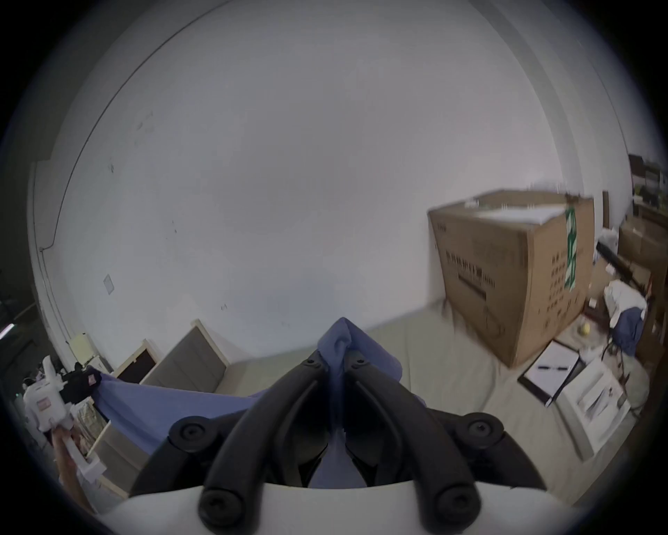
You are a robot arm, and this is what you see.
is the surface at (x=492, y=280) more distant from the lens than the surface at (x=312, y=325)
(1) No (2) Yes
1

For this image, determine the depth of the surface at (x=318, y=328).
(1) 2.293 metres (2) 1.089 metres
2

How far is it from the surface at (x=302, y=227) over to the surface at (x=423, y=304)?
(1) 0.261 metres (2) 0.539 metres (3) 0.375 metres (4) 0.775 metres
4

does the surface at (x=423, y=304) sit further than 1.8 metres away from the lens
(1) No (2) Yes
1

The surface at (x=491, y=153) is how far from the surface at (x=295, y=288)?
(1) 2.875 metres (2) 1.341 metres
2

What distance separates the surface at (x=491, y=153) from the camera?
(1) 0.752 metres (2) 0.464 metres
1

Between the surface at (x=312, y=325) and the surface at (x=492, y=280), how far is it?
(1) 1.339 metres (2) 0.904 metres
2

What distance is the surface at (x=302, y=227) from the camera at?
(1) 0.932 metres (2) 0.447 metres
1

